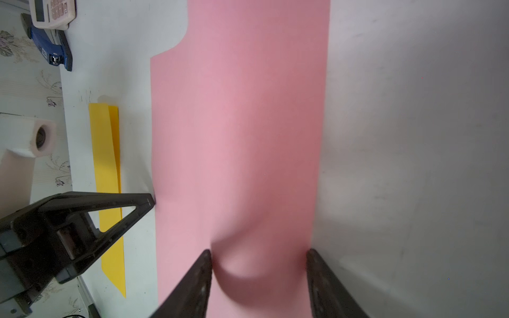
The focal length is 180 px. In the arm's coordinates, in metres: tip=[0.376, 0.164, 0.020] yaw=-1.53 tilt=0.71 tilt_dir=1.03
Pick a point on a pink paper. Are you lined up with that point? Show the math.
Pink paper: at (237, 70)
Spot straight below the gripper: (275, 242)
Offset right in the picture ≈ -0.011 m
Offset up in the picture ≈ 0.093 m
Picture right, in the arm's axes = (cos(yaw), sin(yaw)) = (cos(-1.53), sin(-1.53)) = (0.041, -0.999)
Picture up, in the arm's axes = (-sin(yaw), cos(yaw)) = (0.999, 0.041)
Move = offset right · picture right + offset up · picture up = -0.011 · (0.041, -0.999) + 0.093 · (0.999, 0.041) = (0.092, 0.015) m
Goal = tip + move = (0.376, 0.164) + (0.092, 0.015) = (0.468, 0.179) m
Distance to move = √(0.092² + 0.015²) = 0.093 m
Lined up (within 0.02 m)? 0.093 ≥ 0.02, so no
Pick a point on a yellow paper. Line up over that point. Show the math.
Yellow paper: at (103, 113)
Spot straight below the gripper: (275, 242)
Offset right in the picture ≈ -0.285 m
Offset up in the picture ≈ 0.094 m
Picture right, in the arm's axes = (cos(yaw), sin(yaw)) = (cos(-1.53), sin(-1.53)) = (0.041, -0.999)
Picture up, in the arm's axes = (-sin(yaw), cos(yaw)) = (0.999, 0.041)
Move = offset right · picture right + offset up · picture up = -0.285 · (0.041, -0.999) + 0.094 · (0.999, 0.041) = (0.082, 0.289) m
Goal = tip + move = (0.376, 0.164) + (0.082, 0.289) = (0.458, 0.453) m
Distance to move = √(0.082² + 0.289²) = 0.300 m
Lined up before the move (within 0.02 m)? 0.300 ≥ 0.02, so no
